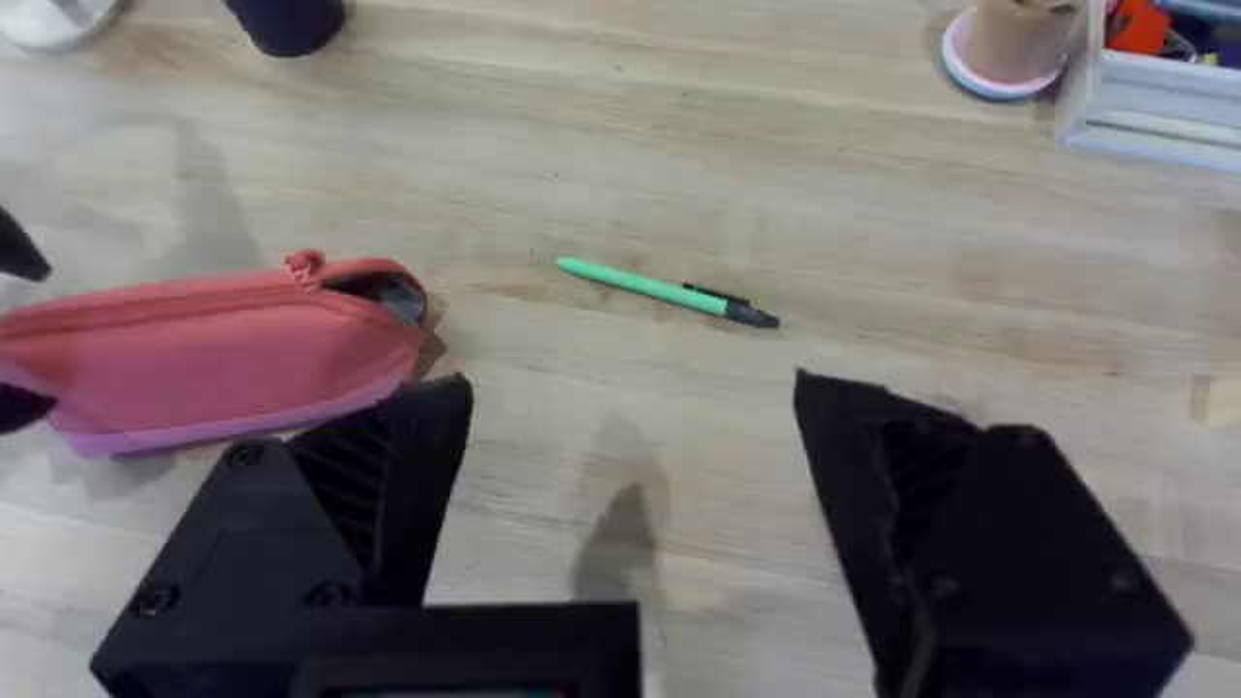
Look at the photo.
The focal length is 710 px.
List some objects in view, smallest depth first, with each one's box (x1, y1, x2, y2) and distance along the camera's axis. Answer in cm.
- pink pencil case: [0, 250, 427, 456]; 37.7 cm
- green pen: [557, 258, 780, 328]; 44.3 cm
- white wooden box: [1055, 0, 1241, 173]; 46.1 cm

